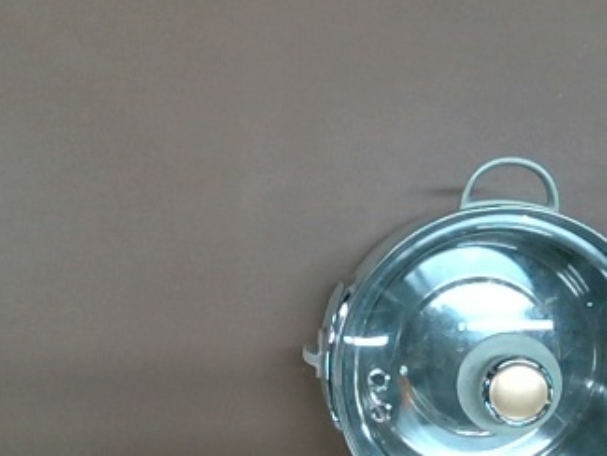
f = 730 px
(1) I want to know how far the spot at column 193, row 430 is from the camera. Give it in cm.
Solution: 63.7 cm
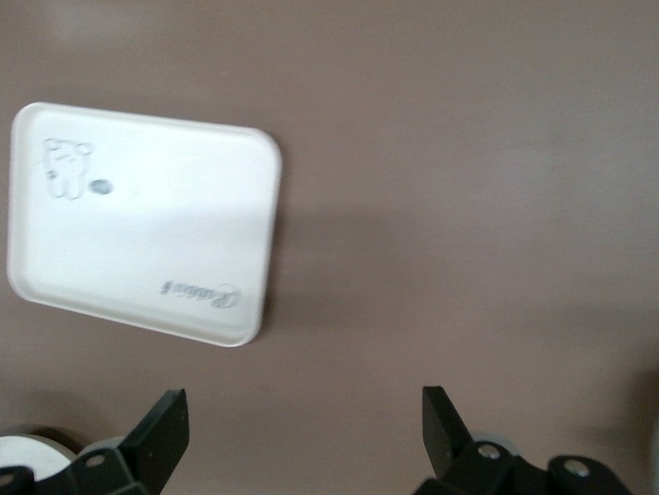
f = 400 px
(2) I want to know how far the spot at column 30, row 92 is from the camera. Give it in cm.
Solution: 43.1 cm
